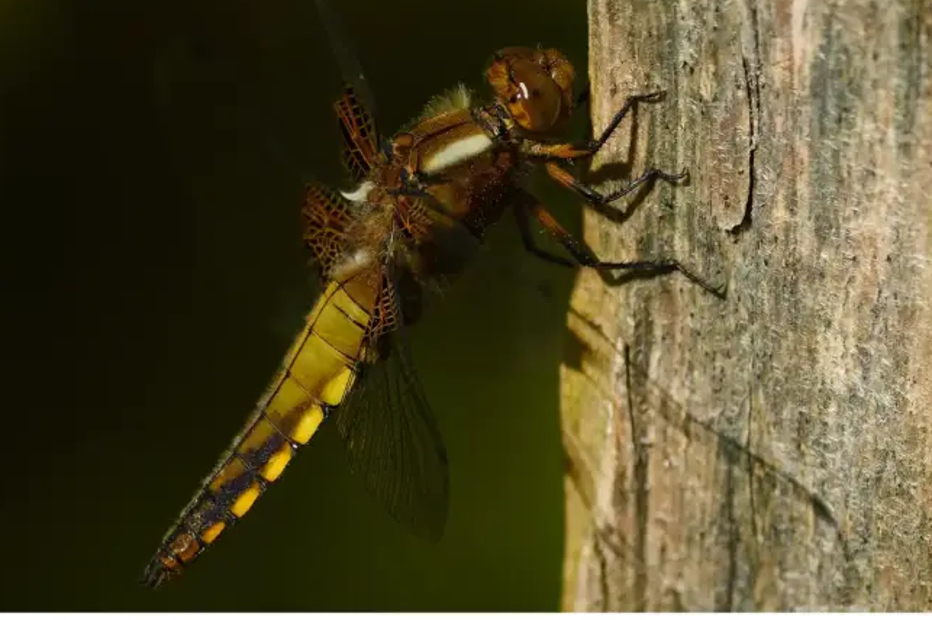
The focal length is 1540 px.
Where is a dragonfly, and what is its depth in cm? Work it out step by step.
Pixel: (397, 261)
Edges: (154, 585), (513, 47)
Span in the image = sqrt((513 - 154)^2 + (585 - 47)^2) = 647 px
Real span ≈ 4.4 cm
Distance from the camera = focal length * real span / span in the image = 1540 * 4.4 / 647 = 10.5 cm
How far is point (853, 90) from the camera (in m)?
0.076
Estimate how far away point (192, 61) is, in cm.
10.5
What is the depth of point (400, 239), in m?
0.105
